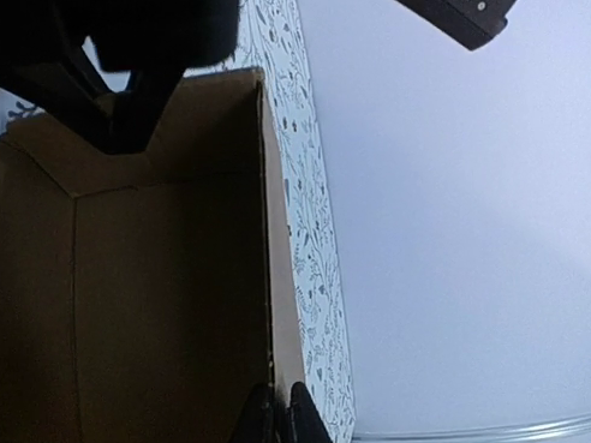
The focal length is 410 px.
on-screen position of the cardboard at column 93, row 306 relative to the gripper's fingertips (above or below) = above
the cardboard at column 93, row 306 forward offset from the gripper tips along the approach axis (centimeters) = 5.0
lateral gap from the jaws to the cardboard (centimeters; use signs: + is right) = -7.0
